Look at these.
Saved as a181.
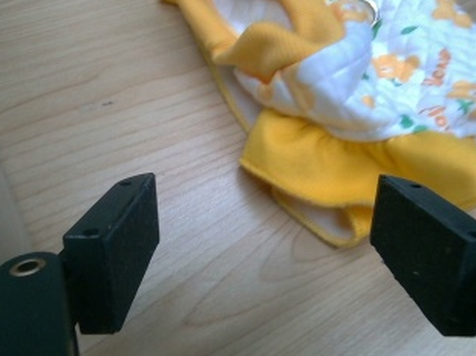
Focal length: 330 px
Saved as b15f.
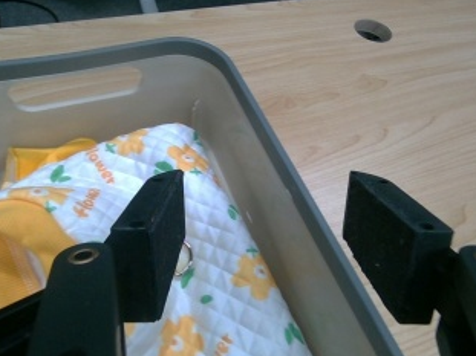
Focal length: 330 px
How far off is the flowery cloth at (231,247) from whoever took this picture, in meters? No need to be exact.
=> 0.20 meters
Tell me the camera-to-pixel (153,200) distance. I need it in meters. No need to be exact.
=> 0.08 meters
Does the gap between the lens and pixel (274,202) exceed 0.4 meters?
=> no
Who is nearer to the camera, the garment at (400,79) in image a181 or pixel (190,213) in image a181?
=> pixel (190,213) in image a181
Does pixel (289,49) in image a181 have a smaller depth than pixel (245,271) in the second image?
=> yes
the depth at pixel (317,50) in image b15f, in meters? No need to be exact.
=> 0.38 meters
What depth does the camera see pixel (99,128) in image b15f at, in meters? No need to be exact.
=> 0.25 meters
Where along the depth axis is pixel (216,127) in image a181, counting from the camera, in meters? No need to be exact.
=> 0.16 meters
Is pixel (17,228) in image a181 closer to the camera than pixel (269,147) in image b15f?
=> yes
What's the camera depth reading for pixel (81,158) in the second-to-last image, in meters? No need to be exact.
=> 0.14 meters
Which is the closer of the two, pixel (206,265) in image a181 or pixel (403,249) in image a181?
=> pixel (403,249) in image a181
